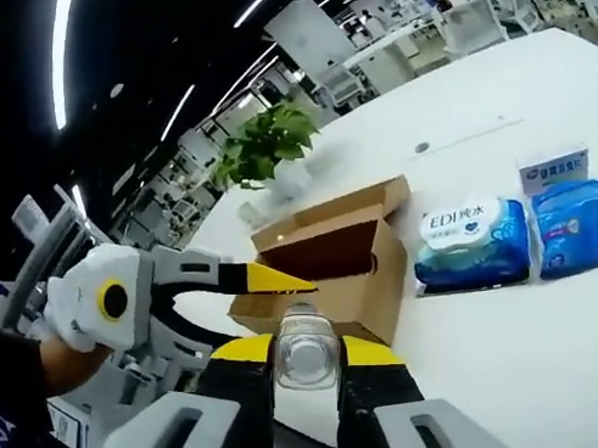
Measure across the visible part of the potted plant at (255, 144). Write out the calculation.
True size ≈ 22.7 cm
Edges: (230, 138), (302, 156)
Size in pixels = √((302 − 230)² + (156 − 138)²) = 74 px
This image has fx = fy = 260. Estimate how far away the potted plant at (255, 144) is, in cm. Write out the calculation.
Depth = focal length × true size ÷ size in pixels = 260 × 22.7 ÷ 74 = 79.8 cm
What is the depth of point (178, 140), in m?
5.81
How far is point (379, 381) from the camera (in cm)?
6.7
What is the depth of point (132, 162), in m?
5.07
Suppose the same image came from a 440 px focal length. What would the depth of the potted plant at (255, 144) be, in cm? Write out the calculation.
Depth = focal length × true size ÷ size in pixels = 440 × 22.7 ÷ 74 = 135.0 cm
